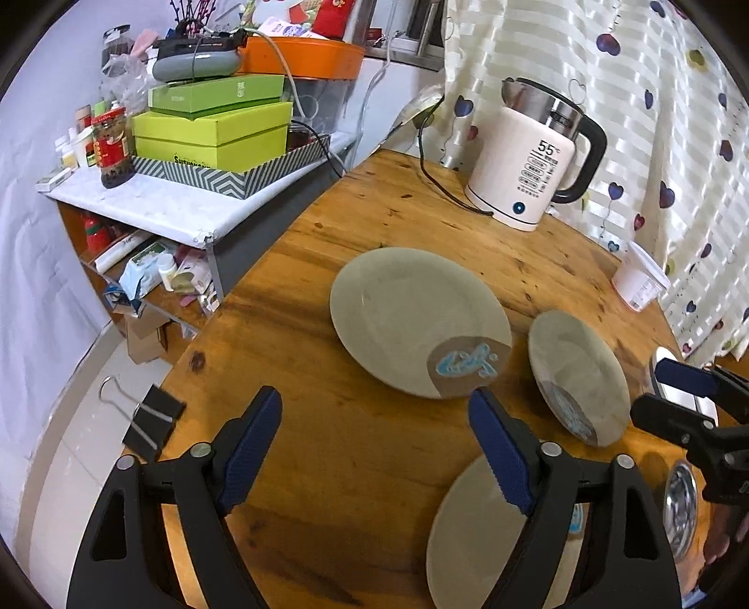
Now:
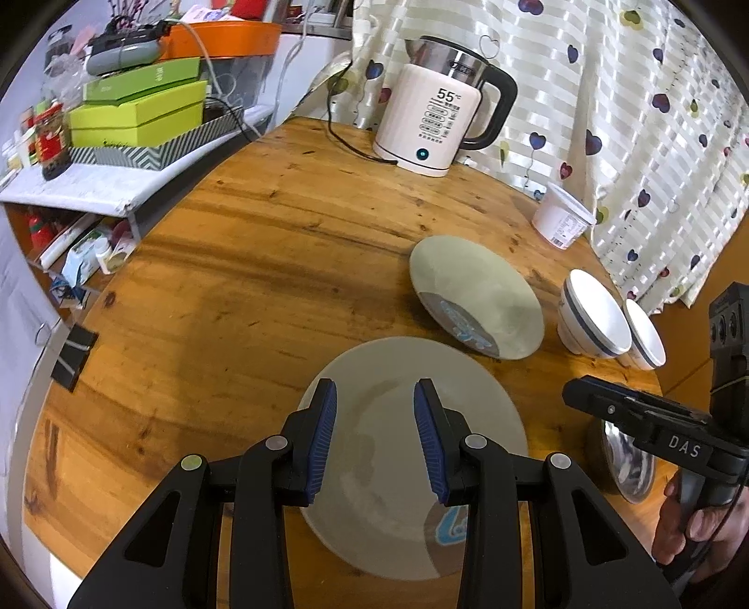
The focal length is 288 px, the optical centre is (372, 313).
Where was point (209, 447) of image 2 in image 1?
[333, 543]
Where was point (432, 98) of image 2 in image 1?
[533, 150]
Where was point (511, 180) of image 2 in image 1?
[588, 230]
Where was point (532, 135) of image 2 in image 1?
[611, 185]
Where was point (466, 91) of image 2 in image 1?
[565, 144]
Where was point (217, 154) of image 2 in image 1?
[302, 183]
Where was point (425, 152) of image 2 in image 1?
[521, 206]
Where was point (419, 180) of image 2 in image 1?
[514, 235]
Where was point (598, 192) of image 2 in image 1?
[668, 247]
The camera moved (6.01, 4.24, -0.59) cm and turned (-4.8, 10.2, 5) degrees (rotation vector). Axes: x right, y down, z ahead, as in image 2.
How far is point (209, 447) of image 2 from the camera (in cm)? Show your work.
In image 1: (333, 543)
Lens distortion: too large to triangulate
Depth by eye: about 13.1 cm
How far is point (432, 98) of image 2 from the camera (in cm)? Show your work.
In image 1: (533, 150)
Lens distortion: too large to triangulate
Depth by eye: about 33.4 cm
